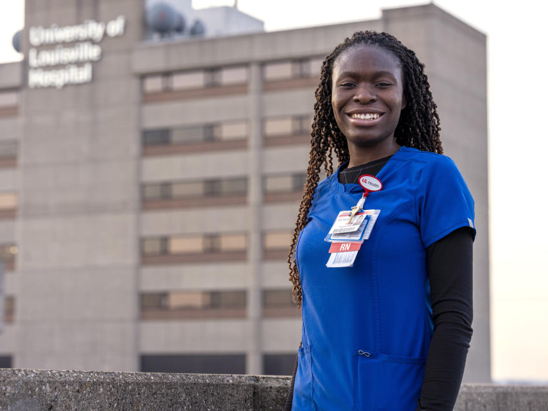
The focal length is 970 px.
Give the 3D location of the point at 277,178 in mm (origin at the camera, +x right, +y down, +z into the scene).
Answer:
(189, -1607, 57002)

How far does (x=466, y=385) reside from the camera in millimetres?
5631

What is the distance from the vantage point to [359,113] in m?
2.95

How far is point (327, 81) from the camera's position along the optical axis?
128 inches

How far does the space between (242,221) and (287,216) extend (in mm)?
2786

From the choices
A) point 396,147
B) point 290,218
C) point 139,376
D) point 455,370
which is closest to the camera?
point 455,370

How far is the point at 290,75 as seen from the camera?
57.5m

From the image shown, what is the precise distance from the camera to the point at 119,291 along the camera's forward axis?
195ft

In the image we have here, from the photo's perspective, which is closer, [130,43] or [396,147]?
[396,147]

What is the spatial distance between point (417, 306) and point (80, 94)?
60.6 meters

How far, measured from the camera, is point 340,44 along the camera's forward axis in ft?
10.2

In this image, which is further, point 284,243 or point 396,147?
point 284,243

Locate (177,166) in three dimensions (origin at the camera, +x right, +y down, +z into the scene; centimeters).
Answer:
(-588, -241, 5906)

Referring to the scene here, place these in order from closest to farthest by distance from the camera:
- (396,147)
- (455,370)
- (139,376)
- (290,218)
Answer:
(455,370), (396,147), (139,376), (290,218)

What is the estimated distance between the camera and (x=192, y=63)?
59.1 meters

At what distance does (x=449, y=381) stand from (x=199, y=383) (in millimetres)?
1668

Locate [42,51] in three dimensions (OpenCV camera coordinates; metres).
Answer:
(-15.16, -10.06, 63.23)

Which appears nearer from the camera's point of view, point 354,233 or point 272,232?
point 354,233

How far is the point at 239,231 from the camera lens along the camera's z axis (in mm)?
57521

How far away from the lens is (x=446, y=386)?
8.26 ft

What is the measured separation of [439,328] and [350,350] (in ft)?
0.85

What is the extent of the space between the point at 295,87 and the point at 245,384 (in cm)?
5362

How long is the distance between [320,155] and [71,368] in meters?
55.3
